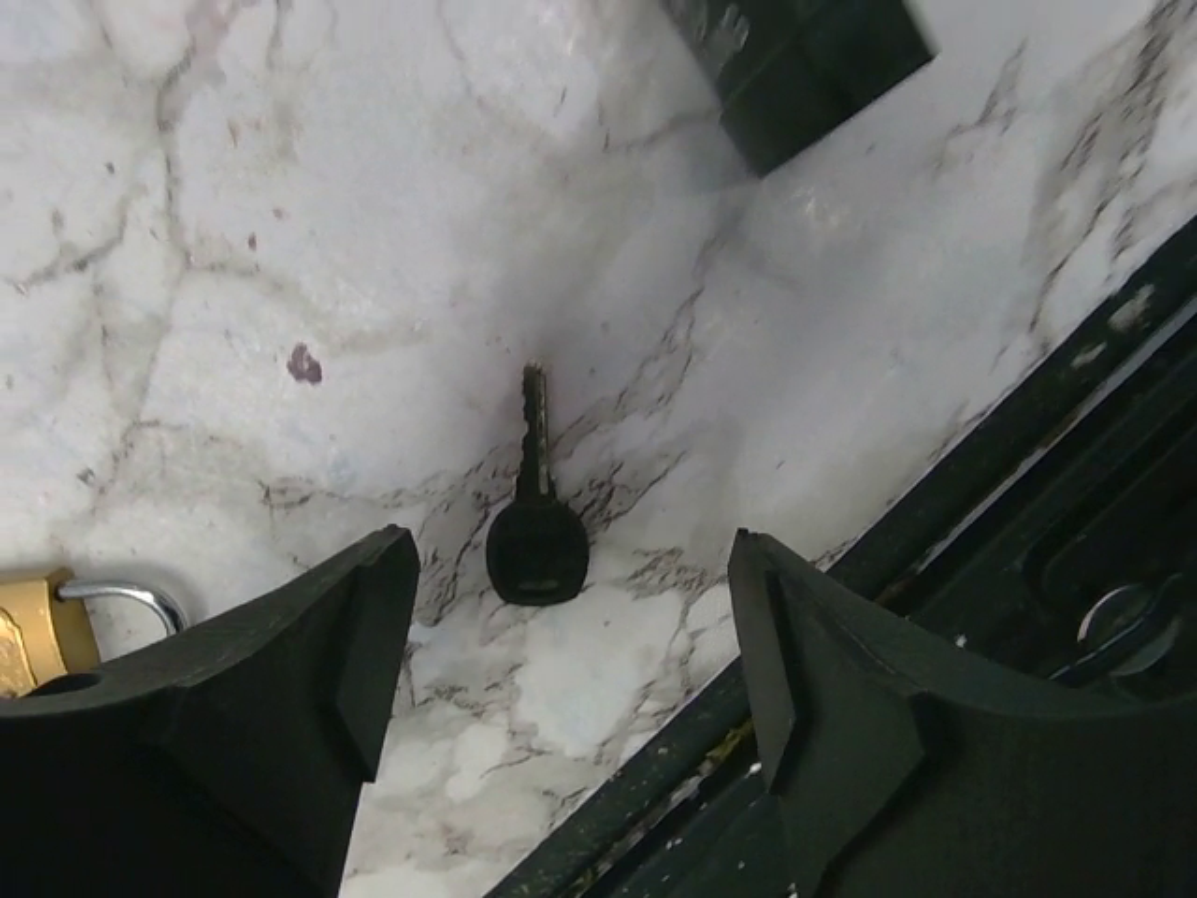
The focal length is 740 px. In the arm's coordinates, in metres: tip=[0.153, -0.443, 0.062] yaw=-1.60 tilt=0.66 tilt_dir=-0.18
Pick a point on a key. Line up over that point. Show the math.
Key: at (537, 547)
Where the gripper would land: (560, 494)
Offset right in the image: about -0.006 m
Offset up in the image: about -0.013 m
Image right, in the arm's axes = (cos(yaw), sin(yaw)) = (cos(-1.60), sin(-1.60)) = (-0.029, -1.000)
Image up, in the arm's axes = (-sin(yaw), cos(yaw)) = (1.000, -0.029)
Move = offset right * image right + offset up * image up = -0.006 * (-0.029, -1.000) + (-0.013) * (1.000, -0.029) = (-0.013, 0.006) m
Target = tip + move = (0.153, -0.443) + (-0.013, 0.006) = (0.140, -0.437) m
Length of the move = sqrt((-0.013)^2 + 0.006^2) = 0.014 m
Lined up before the move (within 0.02 m)? 0.014 < 0.02, so yes
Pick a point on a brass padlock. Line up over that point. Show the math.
Brass padlock: at (34, 633)
Where the gripper would land: (560, 494)
Offset right in the image: about -0.128 m
Offset up in the image: about -0.029 m
Image right, in the arm's axes = (cos(yaw), sin(yaw)) = (cos(-1.60), sin(-1.60)) = (-0.029, -1.000)
Image up, in the arm's axes = (-sin(yaw), cos(yaw)) = (1.000, -0.029)
Move = offset right * image right + offset up * image up = -0.128 * (-0.029, -1.000) + (-0.029) * (1.000, -0.029) = (-0.025, 0.129) m
Target = tip + move = (0.153, -0.443) + (-0.025, 0.129) = (0.128, -0.314) m
Length of the move = sqrt((-0.025)^2 + 0.129^2) = 0.131 m
Lined up before the move (within 0.02 m)? 0.131 >= 0.02, so no
